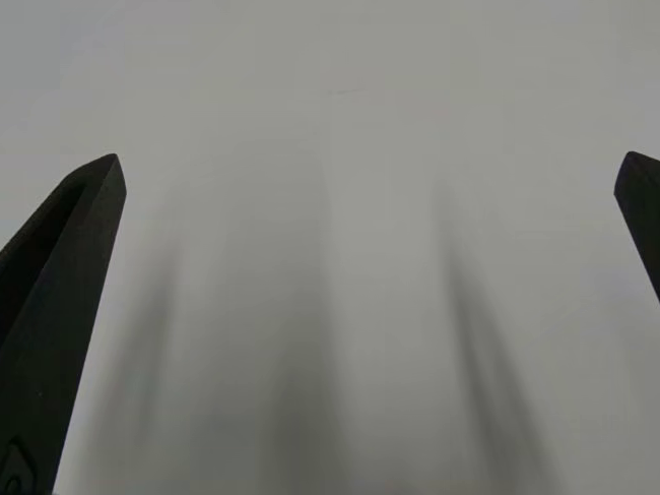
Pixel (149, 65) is 0 inches above the table.
